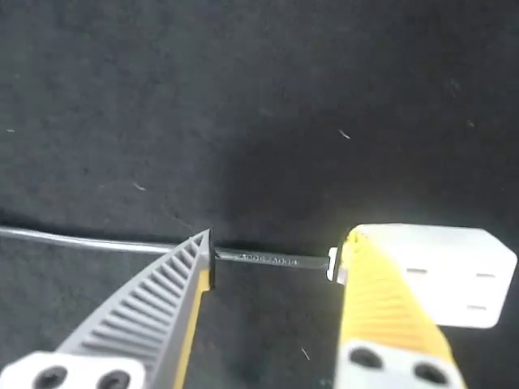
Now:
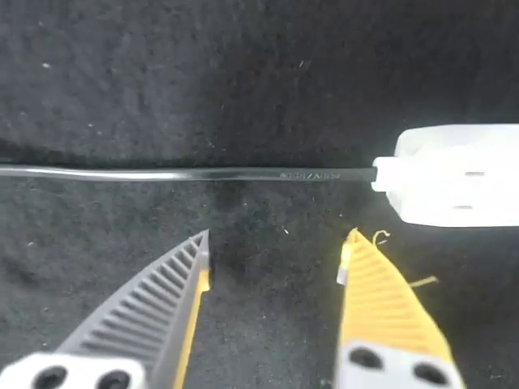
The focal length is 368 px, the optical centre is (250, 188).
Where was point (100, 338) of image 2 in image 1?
on the gripper
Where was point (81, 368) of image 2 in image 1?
on the gripper
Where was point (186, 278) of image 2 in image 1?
on the gripper
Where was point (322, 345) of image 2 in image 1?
out of view
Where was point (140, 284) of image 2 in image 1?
on the gripper
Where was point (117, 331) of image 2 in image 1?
on the gripper
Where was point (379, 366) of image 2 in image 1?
on the gripper
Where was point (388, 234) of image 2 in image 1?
hidden
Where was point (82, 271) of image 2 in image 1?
hidden
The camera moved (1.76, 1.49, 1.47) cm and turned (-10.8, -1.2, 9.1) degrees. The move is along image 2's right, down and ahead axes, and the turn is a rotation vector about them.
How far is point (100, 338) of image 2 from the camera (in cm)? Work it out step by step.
In image 1: it moves with the camera, so can't triangulate
Depth ≈ 8.1 cm
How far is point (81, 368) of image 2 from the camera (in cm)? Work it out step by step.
In image 1: it moves with the camera, so can't triangulate
Depth ≈ 7.0 cm
